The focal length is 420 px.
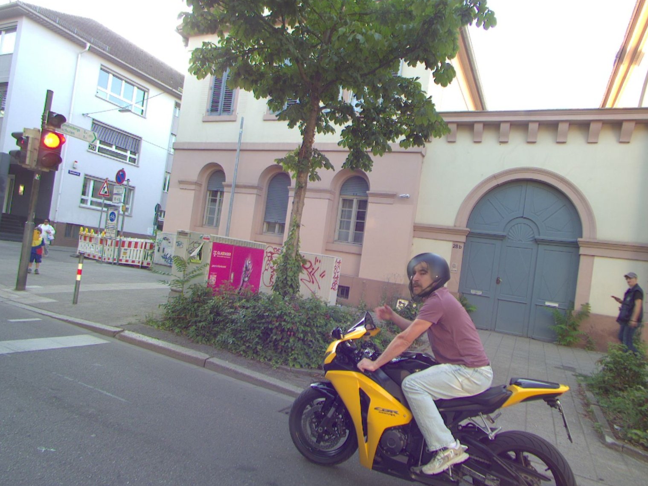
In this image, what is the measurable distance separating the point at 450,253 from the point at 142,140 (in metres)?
22.8

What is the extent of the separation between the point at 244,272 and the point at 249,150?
6753 mm

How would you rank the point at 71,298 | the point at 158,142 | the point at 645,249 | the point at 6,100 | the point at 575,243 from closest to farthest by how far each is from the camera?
the point at 71,298
the point at 645,249
the point at 575,243
the point at 6,100
the point at 158,142

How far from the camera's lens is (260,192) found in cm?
1405

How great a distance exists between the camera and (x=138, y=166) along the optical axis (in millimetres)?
27127

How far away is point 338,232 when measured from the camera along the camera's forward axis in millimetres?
13143

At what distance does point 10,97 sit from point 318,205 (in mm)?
17804

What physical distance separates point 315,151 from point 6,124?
20939 millimetres

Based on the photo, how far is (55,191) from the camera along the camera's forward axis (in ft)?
75.2

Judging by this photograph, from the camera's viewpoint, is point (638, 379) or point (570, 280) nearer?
point (638, 379)

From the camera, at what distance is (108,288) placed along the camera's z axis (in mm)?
10126

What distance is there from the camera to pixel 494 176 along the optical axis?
36.0 feet

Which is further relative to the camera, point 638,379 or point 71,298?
point 71,298

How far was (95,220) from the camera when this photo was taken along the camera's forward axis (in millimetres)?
24997

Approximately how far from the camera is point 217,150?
48.6ft

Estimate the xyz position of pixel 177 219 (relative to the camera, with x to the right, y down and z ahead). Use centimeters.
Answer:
(-527, -80, 1538)

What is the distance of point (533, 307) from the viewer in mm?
10497

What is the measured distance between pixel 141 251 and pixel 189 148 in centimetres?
437

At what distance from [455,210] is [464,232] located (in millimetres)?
634

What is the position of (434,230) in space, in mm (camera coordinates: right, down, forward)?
(3018, -335, 11491)

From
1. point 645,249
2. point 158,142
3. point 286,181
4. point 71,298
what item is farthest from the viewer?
point 158,142

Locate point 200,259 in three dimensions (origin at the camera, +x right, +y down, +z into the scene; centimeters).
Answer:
(-221, 29, 759)
